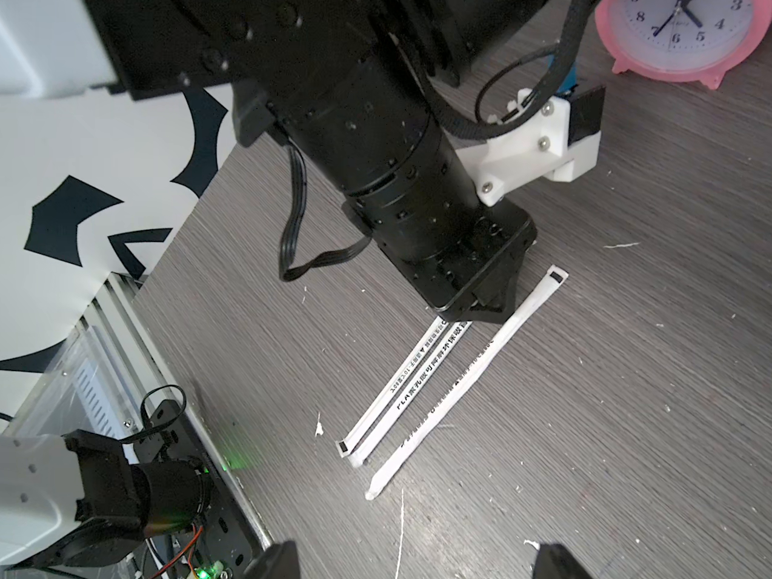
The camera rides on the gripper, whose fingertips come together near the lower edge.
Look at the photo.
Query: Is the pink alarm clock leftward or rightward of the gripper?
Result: Right
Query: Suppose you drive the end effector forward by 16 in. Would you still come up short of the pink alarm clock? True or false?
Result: False
